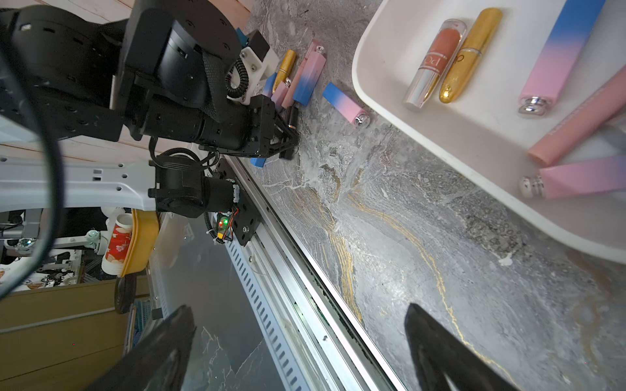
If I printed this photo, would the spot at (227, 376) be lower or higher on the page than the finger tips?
lower

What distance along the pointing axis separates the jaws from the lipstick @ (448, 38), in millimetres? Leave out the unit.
181

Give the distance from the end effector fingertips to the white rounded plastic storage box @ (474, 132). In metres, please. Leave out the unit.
0.21

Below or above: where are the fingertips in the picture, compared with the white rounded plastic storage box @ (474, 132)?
below

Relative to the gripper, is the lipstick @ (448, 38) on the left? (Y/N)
N

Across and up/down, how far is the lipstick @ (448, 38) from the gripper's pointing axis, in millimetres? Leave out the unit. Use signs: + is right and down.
134, -117

